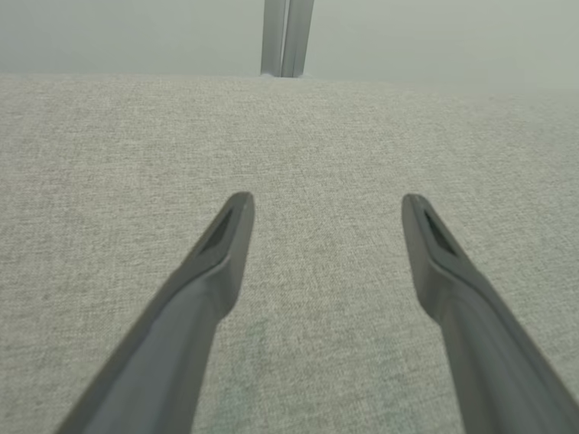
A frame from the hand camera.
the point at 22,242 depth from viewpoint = 157 mm
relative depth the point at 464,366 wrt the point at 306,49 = -533 mm
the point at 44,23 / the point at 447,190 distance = 571 mm
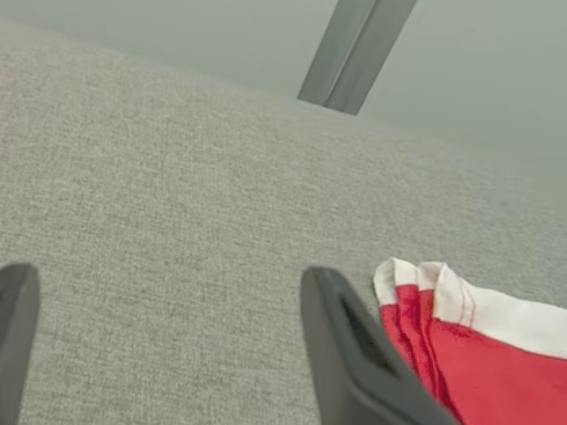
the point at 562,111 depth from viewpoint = 812 mm
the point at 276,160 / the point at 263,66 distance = 416 mm
